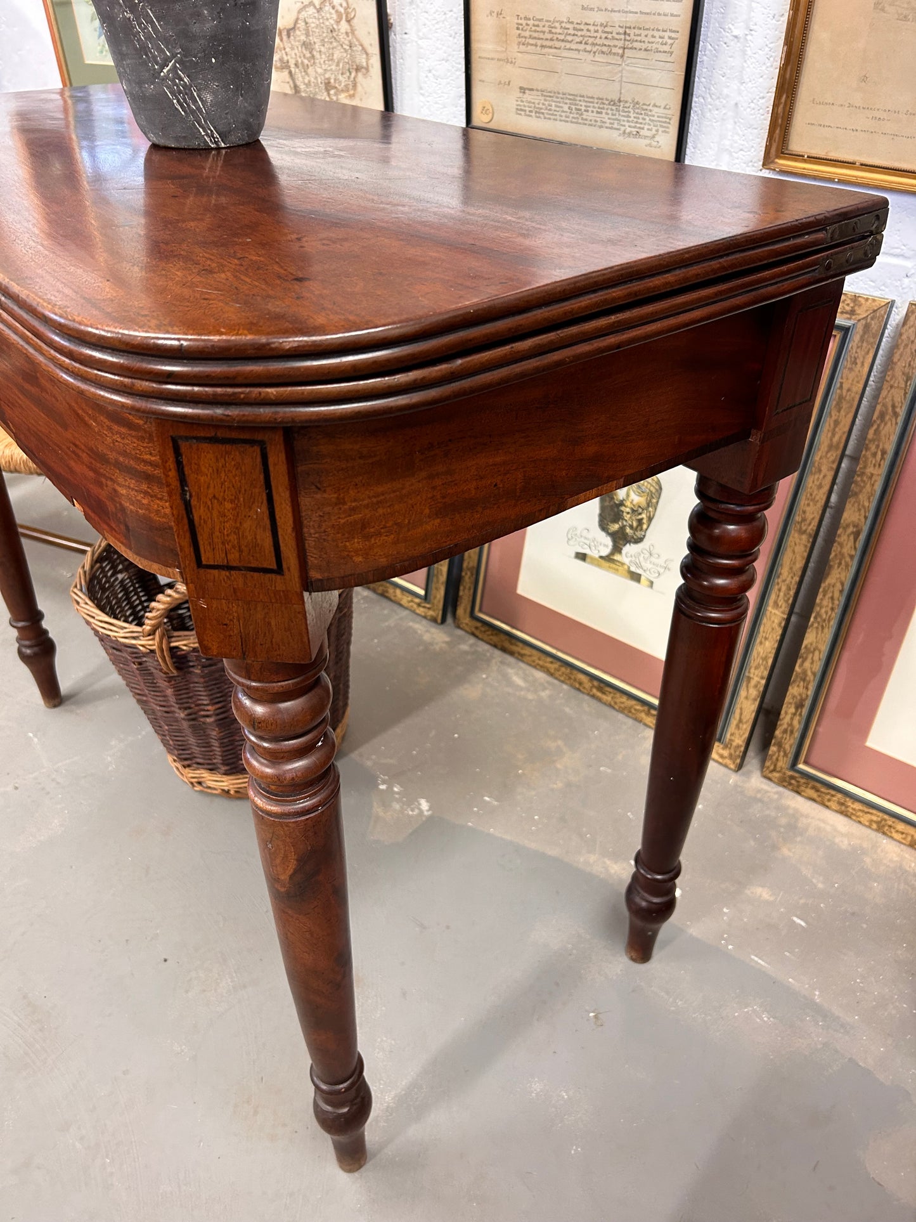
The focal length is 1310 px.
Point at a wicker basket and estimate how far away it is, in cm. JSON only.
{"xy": [182, 668], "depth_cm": 144.8}
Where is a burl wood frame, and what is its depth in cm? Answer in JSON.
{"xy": [778, 569], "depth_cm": 151.1}
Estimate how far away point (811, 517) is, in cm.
147.1
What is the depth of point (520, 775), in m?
1.610
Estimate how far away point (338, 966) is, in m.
1.063
